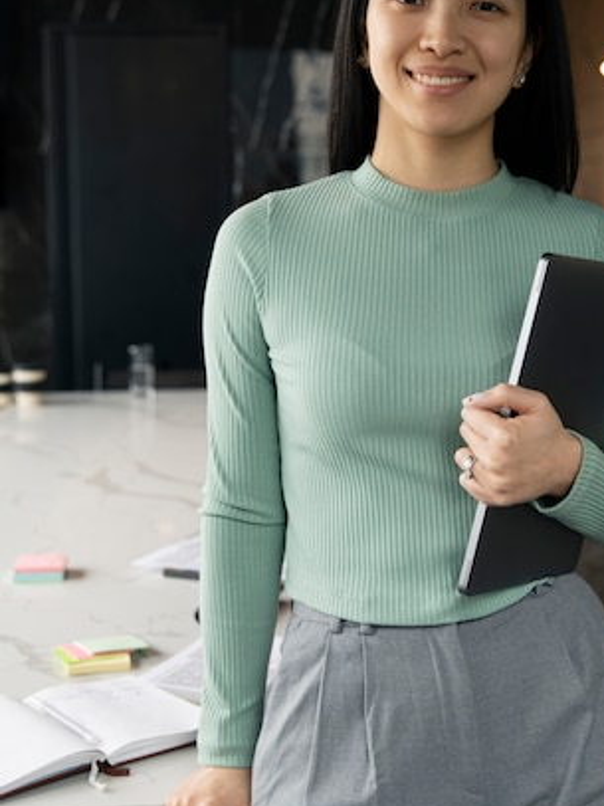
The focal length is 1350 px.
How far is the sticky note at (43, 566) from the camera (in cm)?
210.2
